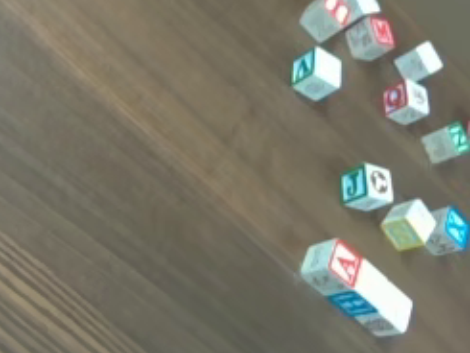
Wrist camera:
### How wide should I open the fingers to get around the pale figure cube near (407,225)?
(A) 2.8 centimetres (B) 4.1 centimetres (C) 1.3 centimetres (D) 1.9 centimetres
(B) 4.1 centimetres

### Camera-to-pale figure cube near (407,225) range?
(A) 52.9 centimetres (B) 90.2 centimetres
(A) 52.9 centimetres

